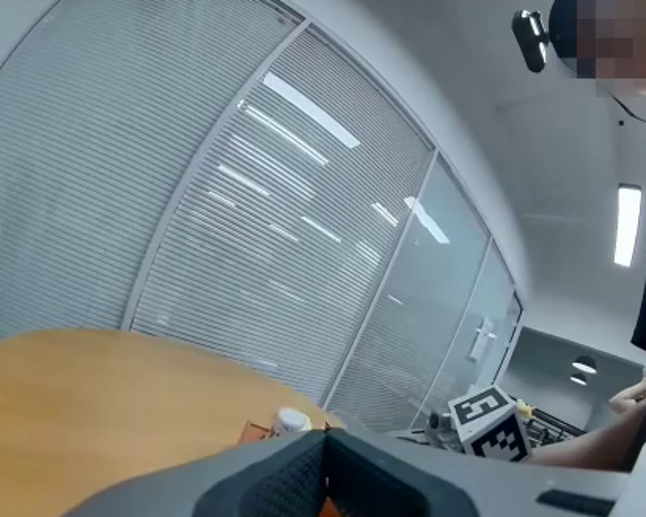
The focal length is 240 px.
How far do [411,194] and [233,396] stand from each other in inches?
54.95

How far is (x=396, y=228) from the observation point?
1366 millimetres

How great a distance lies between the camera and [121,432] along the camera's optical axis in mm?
260

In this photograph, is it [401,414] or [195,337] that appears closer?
[195,337]

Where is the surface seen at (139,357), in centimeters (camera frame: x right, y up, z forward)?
(-53.3, -26.3, 53.7)

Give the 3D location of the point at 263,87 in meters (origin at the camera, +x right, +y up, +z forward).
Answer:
(-0.252, 0.760, 0.949)

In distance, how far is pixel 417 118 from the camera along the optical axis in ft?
4.486

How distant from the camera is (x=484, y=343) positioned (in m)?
2.165

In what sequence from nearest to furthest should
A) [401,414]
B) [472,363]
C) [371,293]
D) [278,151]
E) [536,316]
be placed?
[278,151], [371,293], [401,414], [472,363], [536,316]

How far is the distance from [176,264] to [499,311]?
2.974 m

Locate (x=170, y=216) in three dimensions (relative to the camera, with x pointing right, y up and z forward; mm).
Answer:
(-560, 175, 803)

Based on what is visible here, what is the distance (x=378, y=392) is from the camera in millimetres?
1399

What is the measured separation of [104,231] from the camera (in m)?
0.691

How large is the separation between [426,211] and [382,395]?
50.14 inches

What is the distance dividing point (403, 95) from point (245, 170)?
1.139m

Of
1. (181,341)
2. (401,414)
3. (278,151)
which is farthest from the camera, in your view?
(401,414)

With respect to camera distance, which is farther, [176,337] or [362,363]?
[362,363]

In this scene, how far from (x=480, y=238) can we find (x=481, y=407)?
6.939 feet

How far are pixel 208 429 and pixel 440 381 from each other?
6.670 feet

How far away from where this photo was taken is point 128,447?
0.240 m

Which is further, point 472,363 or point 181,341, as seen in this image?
point 472,363

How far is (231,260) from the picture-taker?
3.068 feet

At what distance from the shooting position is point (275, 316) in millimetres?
1035
